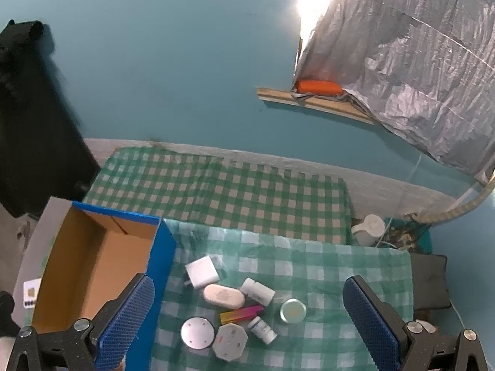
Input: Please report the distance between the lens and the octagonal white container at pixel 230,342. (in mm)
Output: Approx. 349 millimeters.
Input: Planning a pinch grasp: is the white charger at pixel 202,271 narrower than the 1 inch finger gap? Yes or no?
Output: No.
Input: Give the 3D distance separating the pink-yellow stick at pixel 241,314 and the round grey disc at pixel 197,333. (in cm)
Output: Approx. 8.5 centimeters.
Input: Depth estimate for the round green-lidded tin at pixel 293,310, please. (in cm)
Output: Approx. 34.1 centimeters.
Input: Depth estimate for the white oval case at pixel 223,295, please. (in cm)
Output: Approx. 38.6 centimeters.
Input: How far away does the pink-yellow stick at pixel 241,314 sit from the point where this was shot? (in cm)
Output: Approx. 38.2 centimeters.
